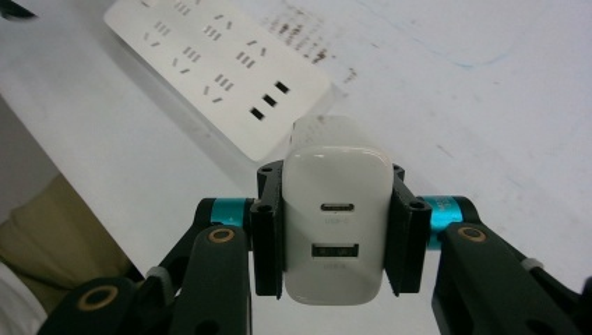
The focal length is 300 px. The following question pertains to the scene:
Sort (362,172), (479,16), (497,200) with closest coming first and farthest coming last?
1. (362,172)
2. (497,200)
3. (479,16)

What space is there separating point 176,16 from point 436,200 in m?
0.270

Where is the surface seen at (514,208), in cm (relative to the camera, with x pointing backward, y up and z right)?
(-21.3, -2.9, 15.5)

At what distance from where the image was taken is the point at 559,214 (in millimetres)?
208

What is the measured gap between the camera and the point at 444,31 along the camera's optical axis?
25.1cm

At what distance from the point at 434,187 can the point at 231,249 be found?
0.650 feet

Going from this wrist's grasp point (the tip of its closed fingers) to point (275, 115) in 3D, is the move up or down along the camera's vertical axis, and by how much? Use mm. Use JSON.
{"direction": "up", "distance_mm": 45}

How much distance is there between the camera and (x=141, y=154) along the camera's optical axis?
273mm

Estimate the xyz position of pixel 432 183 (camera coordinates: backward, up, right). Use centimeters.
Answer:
(-22.6, -1.2, 10.2)

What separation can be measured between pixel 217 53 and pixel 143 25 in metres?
0.081

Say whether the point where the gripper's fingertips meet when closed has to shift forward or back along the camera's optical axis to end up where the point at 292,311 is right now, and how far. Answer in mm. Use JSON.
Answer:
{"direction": "forward", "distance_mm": 110}

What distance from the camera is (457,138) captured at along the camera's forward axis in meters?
0.230

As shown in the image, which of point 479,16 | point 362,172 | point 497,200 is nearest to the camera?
point 362,172

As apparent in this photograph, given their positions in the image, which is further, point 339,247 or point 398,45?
point 398,45

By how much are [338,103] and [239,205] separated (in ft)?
0.607

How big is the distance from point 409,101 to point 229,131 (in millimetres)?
145

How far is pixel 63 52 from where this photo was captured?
0.315m

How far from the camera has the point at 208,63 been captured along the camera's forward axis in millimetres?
248

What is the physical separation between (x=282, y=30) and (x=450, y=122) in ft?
0.543

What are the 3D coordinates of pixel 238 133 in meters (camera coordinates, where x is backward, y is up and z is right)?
(-0.230, 0.026, -0.043)

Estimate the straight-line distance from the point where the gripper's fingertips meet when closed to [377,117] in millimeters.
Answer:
151

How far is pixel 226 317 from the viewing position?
4.8 cm

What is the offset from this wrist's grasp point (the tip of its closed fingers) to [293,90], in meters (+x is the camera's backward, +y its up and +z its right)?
(-0.118, 0.065, -0.010)

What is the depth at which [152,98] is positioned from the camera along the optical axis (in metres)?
0.284

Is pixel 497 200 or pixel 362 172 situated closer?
pixel 362 172

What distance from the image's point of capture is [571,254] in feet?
0.660

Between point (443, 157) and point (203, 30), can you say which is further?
point (203, 30)
